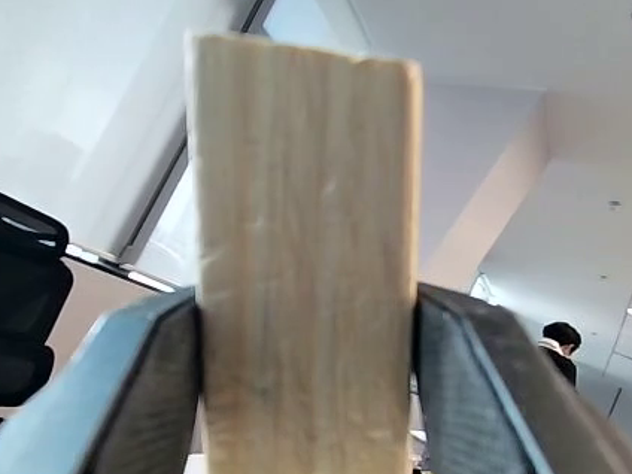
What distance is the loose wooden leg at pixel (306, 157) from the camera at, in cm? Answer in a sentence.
The loose wooden leg at pixel (306, 157) appears at a camera distance of 8.5 centimeters.
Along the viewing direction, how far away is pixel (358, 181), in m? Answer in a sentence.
The estimated depth of pixel (358, 181) from the camera is 0.085 meters.
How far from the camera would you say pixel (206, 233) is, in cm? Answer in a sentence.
The camera is separated from pixel (206, 233) by 8.4 centimeters.
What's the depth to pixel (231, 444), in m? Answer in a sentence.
From where the picture was taken, pixel (231, 444) is about 0.084 meters away.
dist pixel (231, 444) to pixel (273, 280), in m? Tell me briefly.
Straight-line distance, pixel (231, 444) to pixel (273, 280): 0.033 meters.
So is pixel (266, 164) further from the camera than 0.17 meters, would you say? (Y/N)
N
